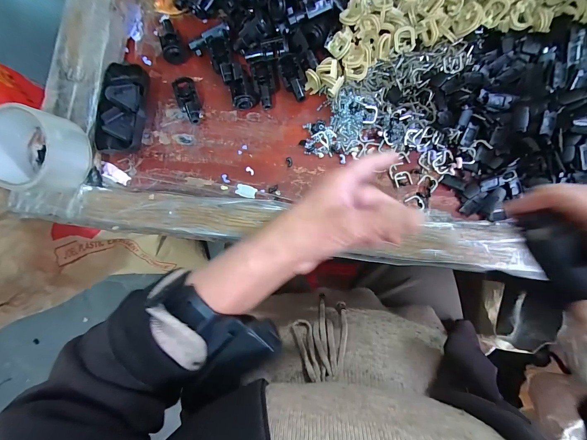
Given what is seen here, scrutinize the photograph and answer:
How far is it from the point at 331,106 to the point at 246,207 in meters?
0.155

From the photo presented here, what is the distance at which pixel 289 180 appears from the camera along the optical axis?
1.041 feet

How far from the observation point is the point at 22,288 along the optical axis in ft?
1.772

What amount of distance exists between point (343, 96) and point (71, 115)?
324 mm

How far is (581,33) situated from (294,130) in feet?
0.985

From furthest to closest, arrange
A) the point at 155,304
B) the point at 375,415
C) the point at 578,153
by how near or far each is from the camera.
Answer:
the point at 578,153 > the point at 155,304 > the point at 375,415

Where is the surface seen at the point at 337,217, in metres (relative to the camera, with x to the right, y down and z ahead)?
(0.029, -0.002, 0.179)

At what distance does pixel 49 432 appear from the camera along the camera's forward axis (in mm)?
157

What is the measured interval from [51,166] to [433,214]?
410 mm

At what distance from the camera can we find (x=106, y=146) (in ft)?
1.076

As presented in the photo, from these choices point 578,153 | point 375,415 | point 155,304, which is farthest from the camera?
point 578,153

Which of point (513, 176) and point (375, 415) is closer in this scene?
point (375, 415)

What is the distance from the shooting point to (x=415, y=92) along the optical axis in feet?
0.980

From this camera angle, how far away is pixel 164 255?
0.872 meters

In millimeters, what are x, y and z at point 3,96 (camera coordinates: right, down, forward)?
(-537, -229, 503)

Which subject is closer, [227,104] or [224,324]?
[224,324]

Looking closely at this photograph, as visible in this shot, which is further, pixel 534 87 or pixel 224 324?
pixel 534 87

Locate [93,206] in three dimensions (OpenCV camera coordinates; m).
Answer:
(-0.236, -0.015, 0.319)

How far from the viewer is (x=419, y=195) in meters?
0.300

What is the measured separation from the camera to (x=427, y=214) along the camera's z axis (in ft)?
0.973

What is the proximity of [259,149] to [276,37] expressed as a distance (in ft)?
0.443

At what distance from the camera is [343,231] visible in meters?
0.179

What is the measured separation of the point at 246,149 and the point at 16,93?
56.1 centimetres
